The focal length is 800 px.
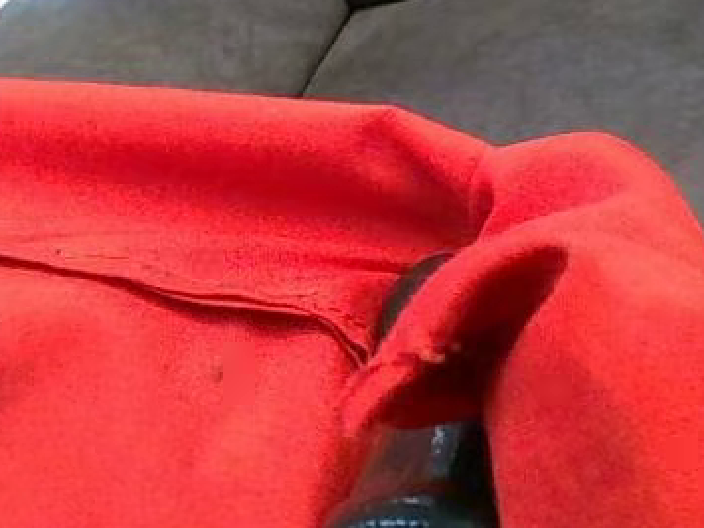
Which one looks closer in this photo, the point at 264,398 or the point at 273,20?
the point at 264,398

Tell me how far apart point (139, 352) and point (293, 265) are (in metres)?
0.021

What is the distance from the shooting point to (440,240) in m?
0.091

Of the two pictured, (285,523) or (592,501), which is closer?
(592,501)

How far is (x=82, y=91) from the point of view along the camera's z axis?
0.367 feet

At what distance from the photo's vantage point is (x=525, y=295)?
6.2cm

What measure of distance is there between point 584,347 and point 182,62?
59.9 cm

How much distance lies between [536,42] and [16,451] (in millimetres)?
580

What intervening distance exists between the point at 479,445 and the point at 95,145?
67 mm

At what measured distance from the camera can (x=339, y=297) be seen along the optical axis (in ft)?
0.312

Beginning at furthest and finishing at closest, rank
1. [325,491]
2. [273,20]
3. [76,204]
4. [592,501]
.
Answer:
[273,20], [76,204], [325,491], [592,501]

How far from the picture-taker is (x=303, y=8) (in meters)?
0.726

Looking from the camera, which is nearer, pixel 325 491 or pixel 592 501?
pixel 592 501

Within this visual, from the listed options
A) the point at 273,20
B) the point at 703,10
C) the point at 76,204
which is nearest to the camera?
the point at 76,204

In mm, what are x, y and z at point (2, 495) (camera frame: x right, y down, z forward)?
(-40, 26, 95)

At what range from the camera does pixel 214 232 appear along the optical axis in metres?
0.104

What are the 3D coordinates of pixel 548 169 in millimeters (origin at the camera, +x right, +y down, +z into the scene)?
(20, -10, 80)

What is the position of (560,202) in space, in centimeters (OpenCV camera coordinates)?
(2.0, -0.6, 7.5)

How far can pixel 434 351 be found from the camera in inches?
2.42

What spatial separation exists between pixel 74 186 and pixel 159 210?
0.013 meters

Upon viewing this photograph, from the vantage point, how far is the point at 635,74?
1.779 feet

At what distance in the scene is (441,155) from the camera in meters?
0.089
